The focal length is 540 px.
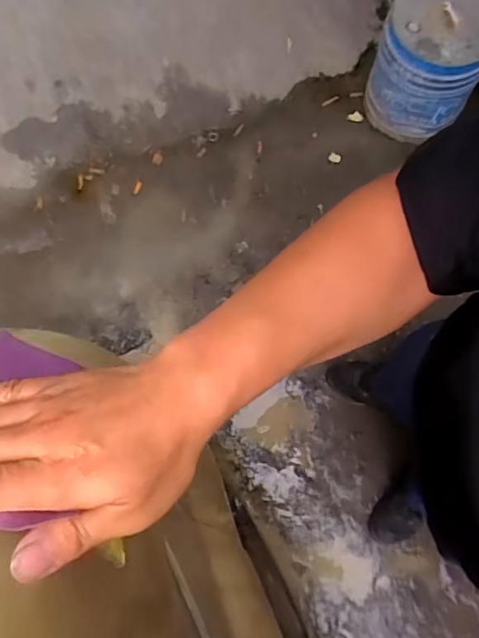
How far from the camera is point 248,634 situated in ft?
1.820

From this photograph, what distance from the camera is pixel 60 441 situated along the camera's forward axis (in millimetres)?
274

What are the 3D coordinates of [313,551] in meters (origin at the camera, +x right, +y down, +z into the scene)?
(0.173, 0.534, 1.283)

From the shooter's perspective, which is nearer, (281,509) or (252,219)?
(281,509)

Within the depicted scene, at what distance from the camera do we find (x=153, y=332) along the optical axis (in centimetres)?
146.1

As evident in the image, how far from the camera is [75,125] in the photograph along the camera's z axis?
1577mm

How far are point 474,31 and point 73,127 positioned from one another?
1106 mm

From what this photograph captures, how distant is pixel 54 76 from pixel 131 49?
0.806 feet

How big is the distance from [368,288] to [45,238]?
1360 mm

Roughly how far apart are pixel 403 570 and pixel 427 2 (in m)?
1.329

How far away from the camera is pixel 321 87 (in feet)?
5.223

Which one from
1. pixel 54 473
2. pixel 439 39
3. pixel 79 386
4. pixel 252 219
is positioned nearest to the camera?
pixel 54 473

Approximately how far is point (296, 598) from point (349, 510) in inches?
8.81

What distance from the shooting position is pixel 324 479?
132.6cm

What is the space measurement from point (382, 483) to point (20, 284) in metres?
1.083

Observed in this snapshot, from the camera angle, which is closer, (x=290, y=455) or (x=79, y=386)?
(x=79, y=386)

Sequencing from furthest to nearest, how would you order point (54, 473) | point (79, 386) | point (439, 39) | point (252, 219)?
point (252, 219), point (439, 39), point (79, 386), point (54, 473)

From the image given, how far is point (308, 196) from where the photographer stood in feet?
5.166

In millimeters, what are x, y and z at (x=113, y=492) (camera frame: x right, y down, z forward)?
(-61, 84, 272)

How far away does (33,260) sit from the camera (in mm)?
1521

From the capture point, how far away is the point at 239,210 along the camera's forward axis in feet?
4.963

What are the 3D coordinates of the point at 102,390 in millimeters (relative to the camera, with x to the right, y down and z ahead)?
(-74, 38, 299)

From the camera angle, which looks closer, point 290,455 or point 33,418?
point 33,418
